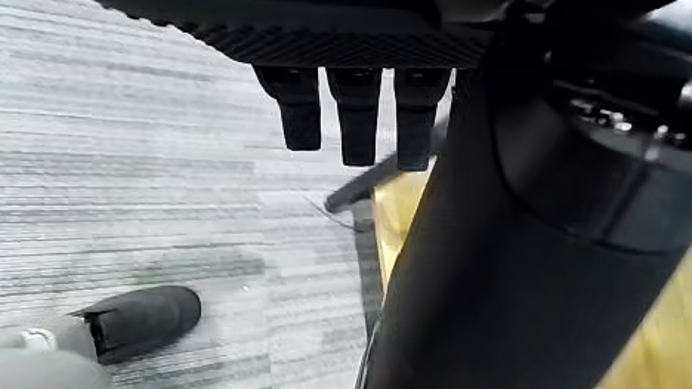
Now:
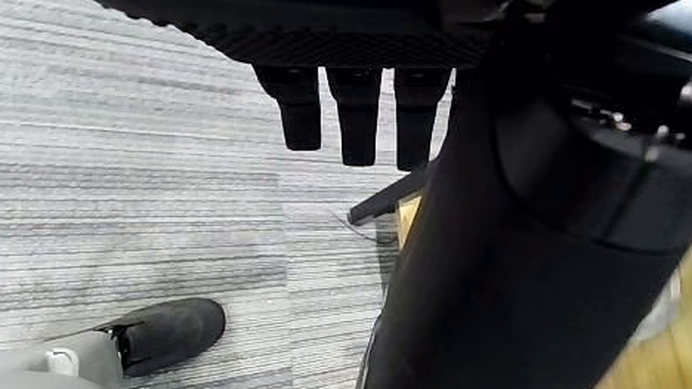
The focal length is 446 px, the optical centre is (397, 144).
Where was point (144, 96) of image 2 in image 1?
[114, 83]
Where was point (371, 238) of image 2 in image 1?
[349, 226]
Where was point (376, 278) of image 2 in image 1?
[354, 266]
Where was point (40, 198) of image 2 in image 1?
[7, 186]
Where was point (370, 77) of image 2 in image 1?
on the gripper
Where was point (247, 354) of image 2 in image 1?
[224, 341]
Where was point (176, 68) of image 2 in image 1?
[147, 54]
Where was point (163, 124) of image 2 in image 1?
[134, 111]
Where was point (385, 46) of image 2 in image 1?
on the gripper
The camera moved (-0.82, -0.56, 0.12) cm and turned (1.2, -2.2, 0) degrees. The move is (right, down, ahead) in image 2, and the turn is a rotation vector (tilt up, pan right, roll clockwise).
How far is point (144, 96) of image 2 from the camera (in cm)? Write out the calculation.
Same point in image 1: (114, 83)
Lens distortion: small
Corrected for the turn = (114, 83) rotated by (-1.2, 2.2, 0) degrees = (138, 94)
Shift in x = 138 - 144 = -6 px, too small to triangulate
Estimated depth: about 57.8 cm
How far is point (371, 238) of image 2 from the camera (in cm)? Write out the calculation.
Same point in image 1: (349, 226)
Lens distortion: small
Corrected for the turn = (349, 226) rotated by (-1.2, 2.2, 0) degrees = (366, 235)
Shift in x = 366 - 371 = -5 px, too small to triangulate
Estimated depth: about 66.7 cm
